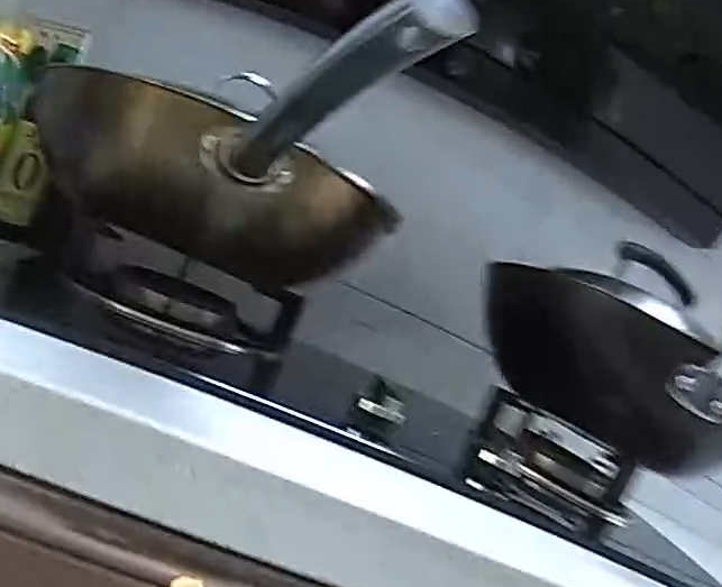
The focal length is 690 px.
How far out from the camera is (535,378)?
61.2 cm

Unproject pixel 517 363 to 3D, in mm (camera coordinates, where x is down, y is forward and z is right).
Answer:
(58, 627, 145)

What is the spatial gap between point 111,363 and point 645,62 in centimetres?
74.4

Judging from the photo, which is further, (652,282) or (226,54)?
(226,54)

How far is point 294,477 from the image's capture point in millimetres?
304

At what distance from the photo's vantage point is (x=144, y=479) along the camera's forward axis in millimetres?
287

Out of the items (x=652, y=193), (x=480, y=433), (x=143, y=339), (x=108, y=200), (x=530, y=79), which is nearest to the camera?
(x=143, y=339)

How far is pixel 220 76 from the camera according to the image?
33.18 inches

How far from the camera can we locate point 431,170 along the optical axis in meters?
0.907

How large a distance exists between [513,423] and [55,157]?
49.2 cm

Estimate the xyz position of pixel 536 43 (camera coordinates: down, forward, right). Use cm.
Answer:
(-31.7, 80.5, 22.7)

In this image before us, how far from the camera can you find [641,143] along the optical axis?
86.8 centimetres

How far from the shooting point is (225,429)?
1.081 feet

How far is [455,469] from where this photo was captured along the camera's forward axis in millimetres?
452

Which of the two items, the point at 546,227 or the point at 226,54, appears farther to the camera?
the point at 546,227

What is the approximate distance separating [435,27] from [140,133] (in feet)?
0.873

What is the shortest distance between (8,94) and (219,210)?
305 millimetres

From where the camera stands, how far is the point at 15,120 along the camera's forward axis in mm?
667

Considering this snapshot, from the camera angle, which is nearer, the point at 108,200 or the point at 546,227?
the point at 108,200

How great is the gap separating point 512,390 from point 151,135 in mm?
416

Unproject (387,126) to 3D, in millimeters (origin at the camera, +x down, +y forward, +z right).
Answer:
(-220, 890, 42)

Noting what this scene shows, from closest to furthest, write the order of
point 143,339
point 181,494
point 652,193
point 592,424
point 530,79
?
1. point 181,494
2. point 143,339
3. point 592,424
4. point 530,79
5. point 652,193

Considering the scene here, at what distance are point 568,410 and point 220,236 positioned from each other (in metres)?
0.335
